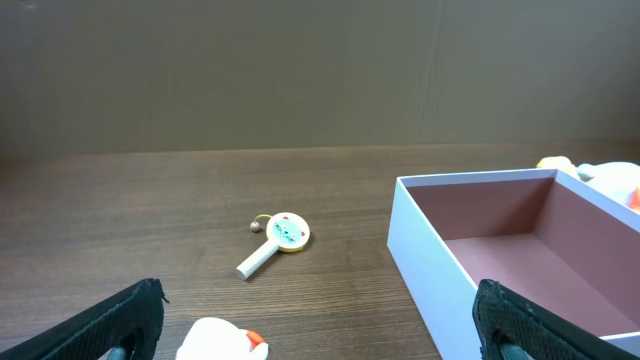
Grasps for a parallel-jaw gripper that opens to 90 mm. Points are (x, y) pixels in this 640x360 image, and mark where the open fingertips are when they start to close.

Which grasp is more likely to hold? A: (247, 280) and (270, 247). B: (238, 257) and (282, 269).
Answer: B

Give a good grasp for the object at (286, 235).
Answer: [[259, 239], [317, 239]]

